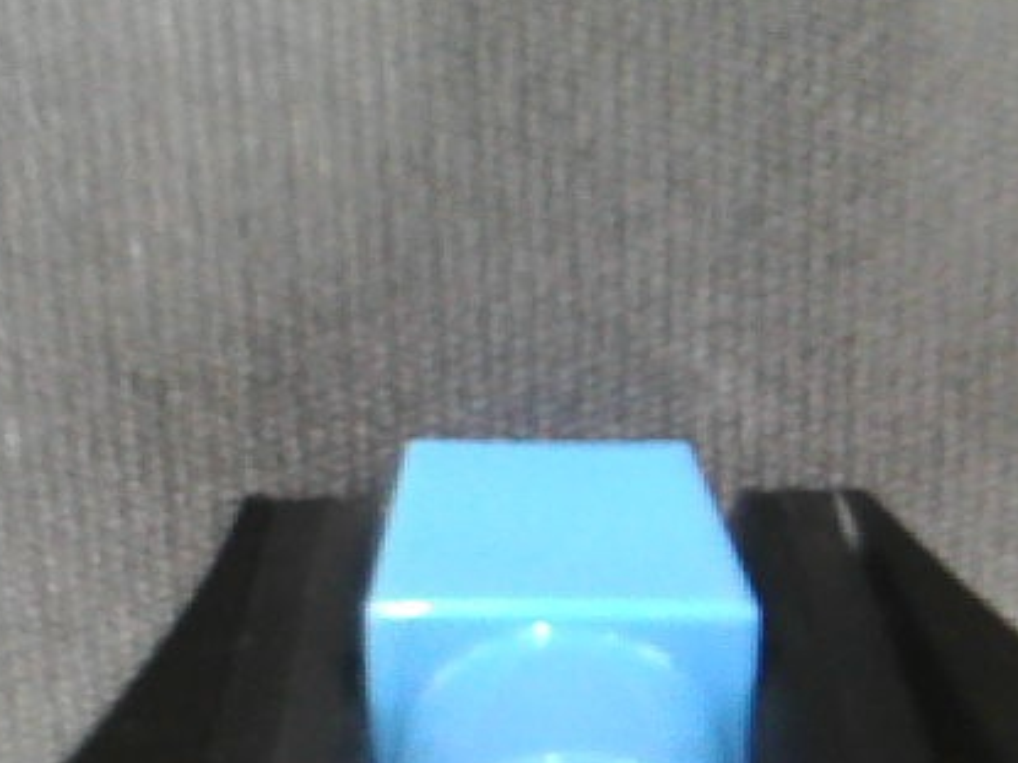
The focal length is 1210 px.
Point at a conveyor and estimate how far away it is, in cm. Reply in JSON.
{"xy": [553, 77], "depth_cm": 13.9}
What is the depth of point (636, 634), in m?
0.088
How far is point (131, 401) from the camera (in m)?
0.146
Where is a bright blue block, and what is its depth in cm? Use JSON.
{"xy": [553, 651], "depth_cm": 8.6}
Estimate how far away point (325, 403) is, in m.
0.146
